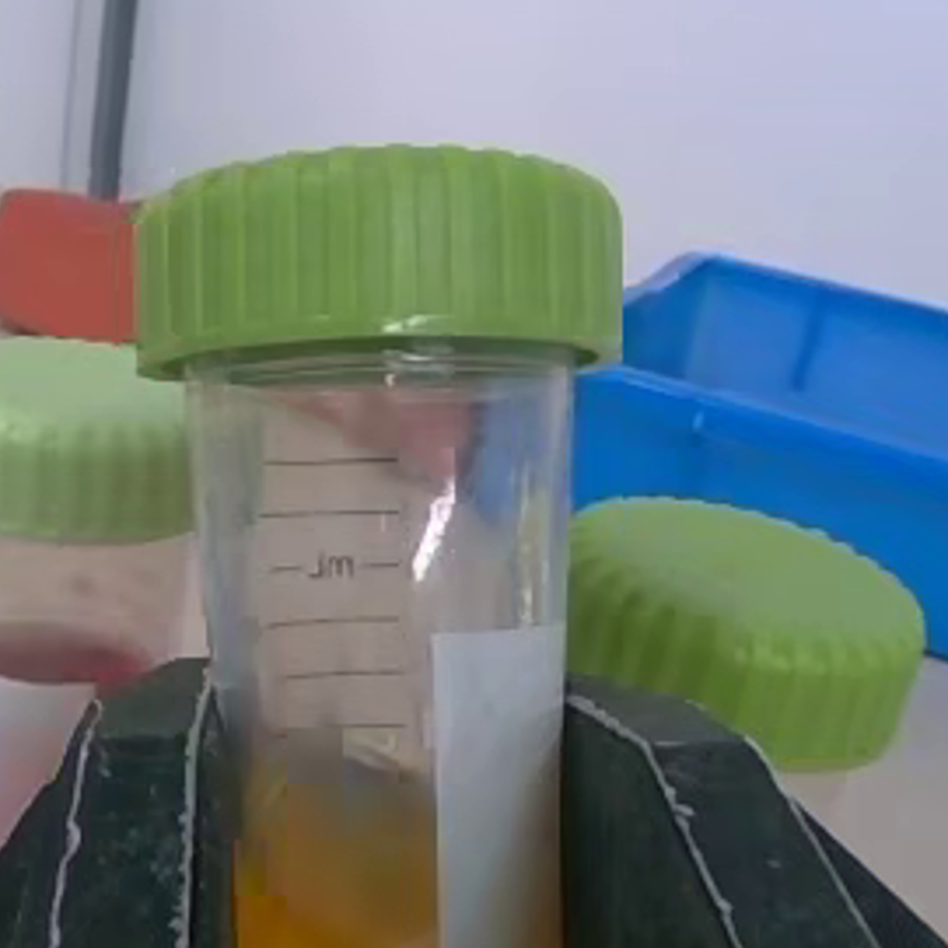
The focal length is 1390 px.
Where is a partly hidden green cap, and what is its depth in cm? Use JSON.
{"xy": [362, 243], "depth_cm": 7.7}
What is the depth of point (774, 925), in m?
0.065
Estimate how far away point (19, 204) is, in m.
0.539
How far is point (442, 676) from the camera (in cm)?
8.2
